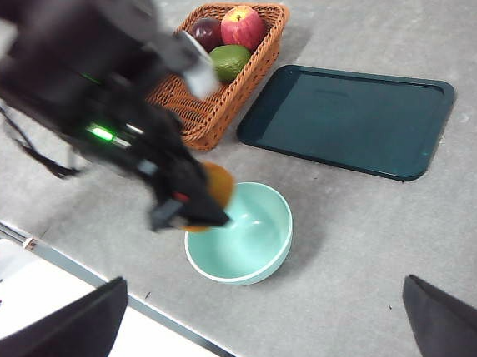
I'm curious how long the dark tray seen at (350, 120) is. Looks like 26.9 cm.
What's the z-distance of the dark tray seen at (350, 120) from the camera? That's 50.8 cm.
